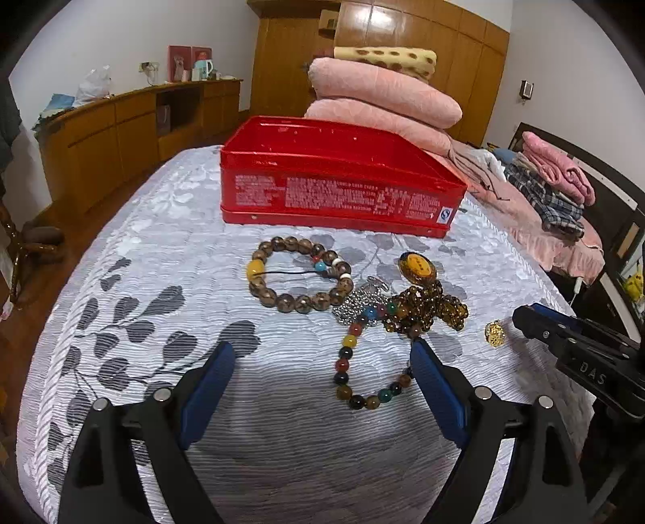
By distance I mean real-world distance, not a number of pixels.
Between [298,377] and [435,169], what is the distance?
29.0cm

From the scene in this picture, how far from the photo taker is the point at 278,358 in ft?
0.423

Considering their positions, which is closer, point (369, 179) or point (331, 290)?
point (331, 290)

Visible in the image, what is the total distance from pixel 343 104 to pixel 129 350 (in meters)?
1.032

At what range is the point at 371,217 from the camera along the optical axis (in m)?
0.229

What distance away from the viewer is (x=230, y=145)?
0.659ft

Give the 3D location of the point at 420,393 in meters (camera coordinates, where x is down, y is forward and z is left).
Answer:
(0.068, 0.123, -0.056)

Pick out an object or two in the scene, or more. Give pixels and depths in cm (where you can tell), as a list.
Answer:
- grey leaf-print bedspread (161, 282): 15.0 cm
- open red tin box (335, 194): 20.7 cm
- brown bead bracelet (298, 278)
- wooden cabinet (121, 133)
- small gold ring (495, 333)
- oval pendant (418, 267): 19.7 cm

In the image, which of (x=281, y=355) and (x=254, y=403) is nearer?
(x=254, y=403)

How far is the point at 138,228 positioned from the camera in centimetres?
18.9

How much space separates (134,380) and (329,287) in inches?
5.59

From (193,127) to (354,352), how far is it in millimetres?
2232

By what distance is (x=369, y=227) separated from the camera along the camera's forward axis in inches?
9.29

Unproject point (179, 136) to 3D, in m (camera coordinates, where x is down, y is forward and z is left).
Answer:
(-1.073, 1.473, 1.118)

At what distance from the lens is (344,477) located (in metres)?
0.085

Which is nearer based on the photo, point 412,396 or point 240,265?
point 412,396

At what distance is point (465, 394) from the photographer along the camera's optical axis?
0.228 feet

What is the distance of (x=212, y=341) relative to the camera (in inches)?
5.06
